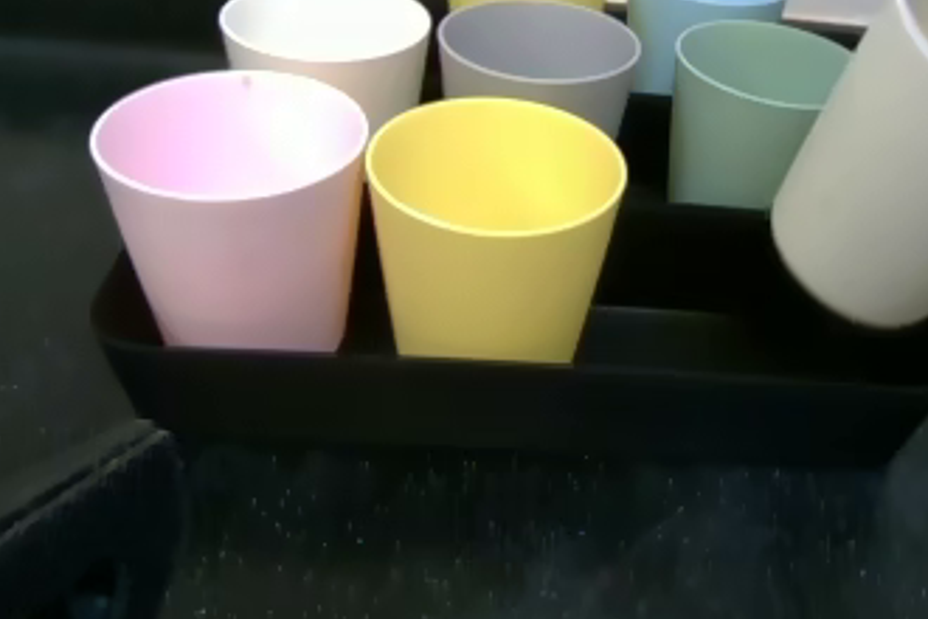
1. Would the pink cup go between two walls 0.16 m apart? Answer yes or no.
Yes.
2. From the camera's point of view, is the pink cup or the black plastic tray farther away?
The black plastic tray.
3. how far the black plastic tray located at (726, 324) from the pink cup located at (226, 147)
0.198 m.
